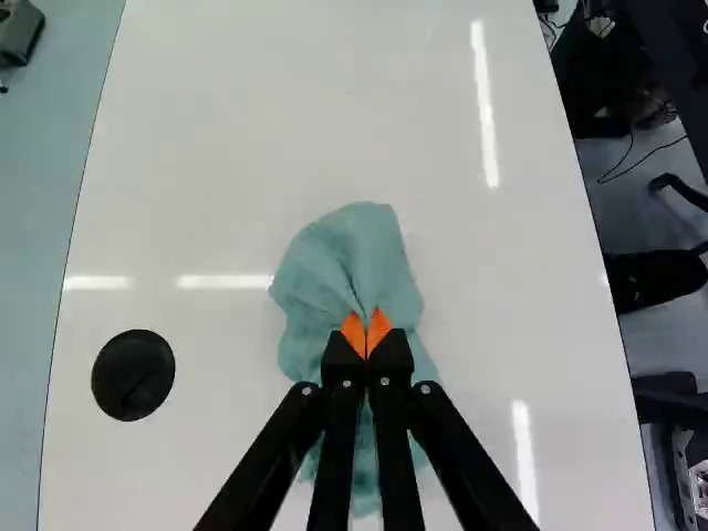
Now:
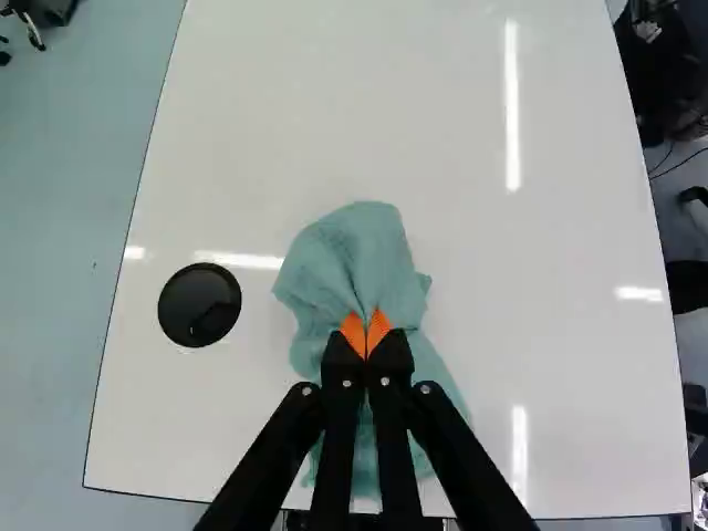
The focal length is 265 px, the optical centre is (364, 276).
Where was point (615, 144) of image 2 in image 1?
[551, 166]
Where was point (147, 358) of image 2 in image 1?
[85, 436]
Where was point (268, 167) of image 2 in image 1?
[197, 223]
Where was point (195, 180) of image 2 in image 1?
[123, 243]
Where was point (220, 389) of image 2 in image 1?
[159, 464]
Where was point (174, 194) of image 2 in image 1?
[102, 259]
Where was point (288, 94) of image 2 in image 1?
[214, 144]
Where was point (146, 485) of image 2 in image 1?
out of view
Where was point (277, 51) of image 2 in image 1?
[202, 99]
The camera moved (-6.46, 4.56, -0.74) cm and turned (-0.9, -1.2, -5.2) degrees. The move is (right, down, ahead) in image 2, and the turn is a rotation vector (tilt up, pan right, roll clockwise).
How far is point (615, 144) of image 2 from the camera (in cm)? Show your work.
Match in image 1: (551, 166)
Lens distortion: too large to triangulate
Depth: about 31.1 cm
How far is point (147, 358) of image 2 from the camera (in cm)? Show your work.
Match in image 1: (85, 436)
Lens distortion: too large to triangulate
Depth: about 27.0 cm
